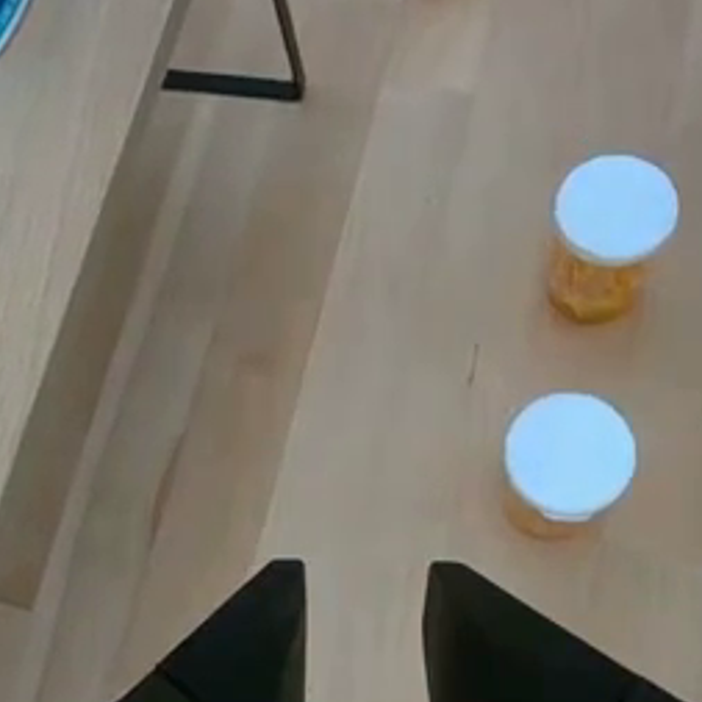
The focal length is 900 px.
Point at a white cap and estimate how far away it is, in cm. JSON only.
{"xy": [570, 442], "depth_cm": 32.1}
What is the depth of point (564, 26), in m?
0.45
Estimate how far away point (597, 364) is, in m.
0.39
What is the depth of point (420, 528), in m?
0.39
